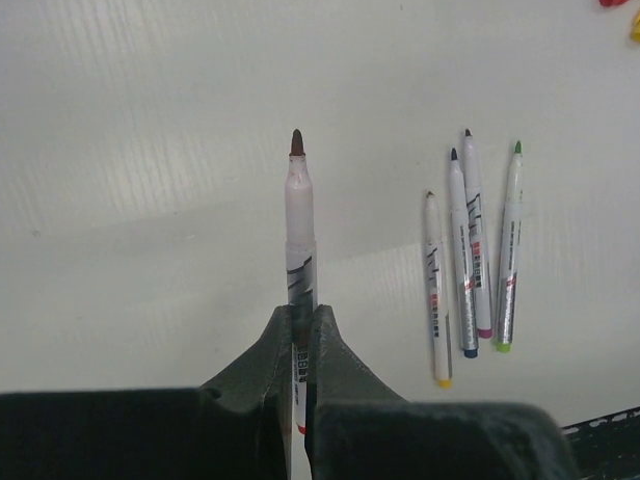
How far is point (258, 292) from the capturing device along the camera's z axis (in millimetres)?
242

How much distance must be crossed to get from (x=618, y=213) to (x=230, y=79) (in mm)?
255

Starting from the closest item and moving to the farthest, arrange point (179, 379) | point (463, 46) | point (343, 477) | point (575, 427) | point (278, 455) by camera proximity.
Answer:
point (343, 477) < point (278, 455) < point (463, 46) < point (179, 379) < point (575, 427)

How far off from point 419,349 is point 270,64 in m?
0.194

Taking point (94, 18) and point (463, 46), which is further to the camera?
point (463, 46)

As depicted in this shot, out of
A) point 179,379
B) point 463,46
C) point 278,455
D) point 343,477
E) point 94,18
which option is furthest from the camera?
point 179,379

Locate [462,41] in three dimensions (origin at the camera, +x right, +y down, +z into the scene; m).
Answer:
(0.079, -0.110, 0.223)

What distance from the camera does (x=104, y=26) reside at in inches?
8.01

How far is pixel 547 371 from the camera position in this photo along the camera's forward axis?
0.911 feet

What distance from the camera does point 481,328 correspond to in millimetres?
257

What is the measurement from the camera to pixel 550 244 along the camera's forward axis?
25.6 cm

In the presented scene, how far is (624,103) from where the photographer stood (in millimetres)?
241

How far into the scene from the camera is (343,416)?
3.3 centimetres

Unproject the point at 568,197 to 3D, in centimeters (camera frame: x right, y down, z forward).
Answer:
(15.7, -2.7, 25.0)

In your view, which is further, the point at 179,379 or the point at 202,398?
the point at 179,379

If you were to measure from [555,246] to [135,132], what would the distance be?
26.1 centimetres

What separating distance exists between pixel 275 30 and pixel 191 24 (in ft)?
0.140

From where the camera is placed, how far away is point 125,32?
205 millimetres

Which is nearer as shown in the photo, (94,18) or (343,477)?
(343,477)

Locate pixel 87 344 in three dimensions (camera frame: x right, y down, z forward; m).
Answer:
(-0.137, 0.062, 0.239)

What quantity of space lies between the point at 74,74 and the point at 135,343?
0.151 m

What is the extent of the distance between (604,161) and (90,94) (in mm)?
299

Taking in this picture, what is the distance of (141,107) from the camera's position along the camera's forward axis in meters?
0.213
